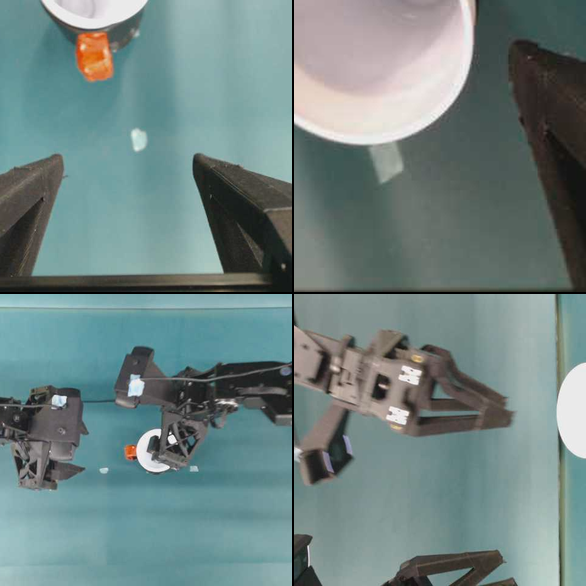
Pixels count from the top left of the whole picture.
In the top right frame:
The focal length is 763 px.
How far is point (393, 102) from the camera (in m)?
0.254
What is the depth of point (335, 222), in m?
0.343
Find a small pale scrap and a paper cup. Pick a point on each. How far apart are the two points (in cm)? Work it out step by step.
Small pale scrap: pixel (386, 163), depth ≈ 33.4 cm
Paper cup: pixel (349, 10), depth ≈ 28.5 cm
Difference in the image plane ≈ 6.5 cm
Depth difference = 33.4 - 28.5 = 4.9 cm
Total distance = sqrt(difference in the image plane^2 + depth difference^2) = sqrt(6.5^2 + 4.9^2) = 8.1 cm
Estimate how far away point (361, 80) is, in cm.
26.5
